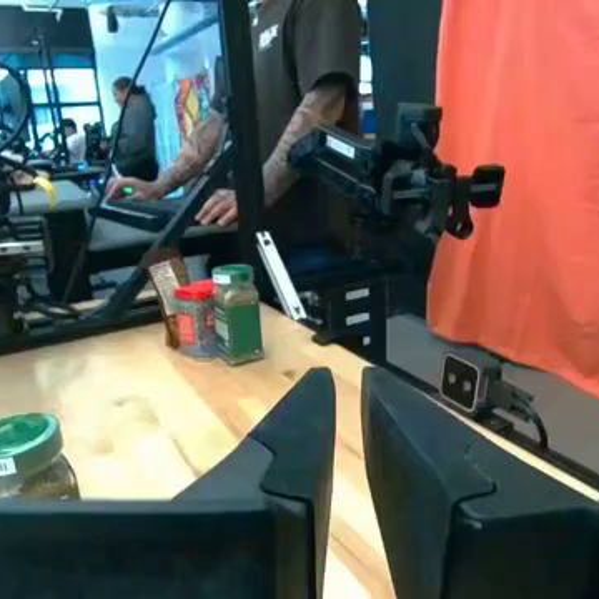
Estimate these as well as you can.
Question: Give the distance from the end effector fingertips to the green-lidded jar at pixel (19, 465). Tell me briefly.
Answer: The green-lidded jar at pixel (19, 465) is located 0.216 m from the end effector's fingertips.

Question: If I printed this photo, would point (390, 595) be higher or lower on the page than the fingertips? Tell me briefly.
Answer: In the photo, point (390, 595) appears lower than the fingertips.

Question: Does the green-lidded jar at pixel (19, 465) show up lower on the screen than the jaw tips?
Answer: Yes.

